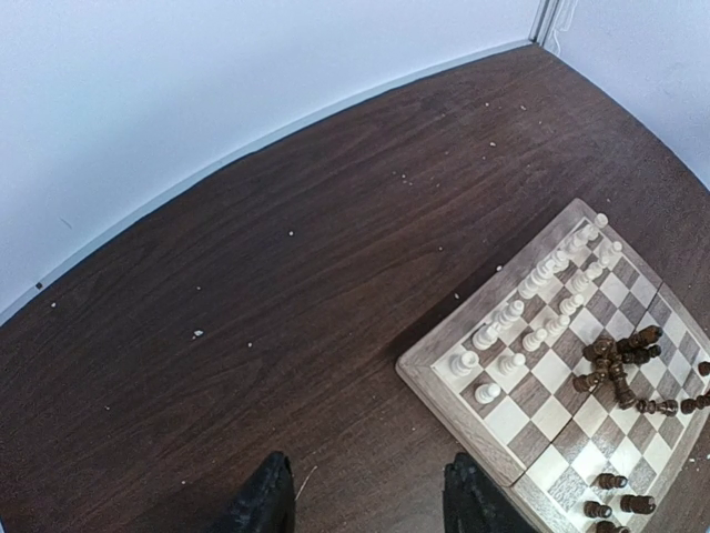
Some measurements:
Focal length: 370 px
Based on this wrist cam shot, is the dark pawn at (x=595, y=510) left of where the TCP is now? no
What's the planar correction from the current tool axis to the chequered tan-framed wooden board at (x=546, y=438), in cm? Aligning the claw with the chequered tan-framed wooden board at (x=546, y=438) in the tool frame takes 14.9 centimeters to the right and 14.7 centimeters down.
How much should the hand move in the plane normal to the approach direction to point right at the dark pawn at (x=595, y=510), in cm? To center the dark pawn at (x=595, y=510) on the tool axis, the gripper moves 19.2 centimeters to the right and 18.7 centimeters down.
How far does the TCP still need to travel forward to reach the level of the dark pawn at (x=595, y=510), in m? 0.070 meters or so.
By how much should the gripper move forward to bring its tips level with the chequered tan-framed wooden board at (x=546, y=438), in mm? The chequered tan-framed wooden board at (x=546, y=438) is 128 millimeters ahead.
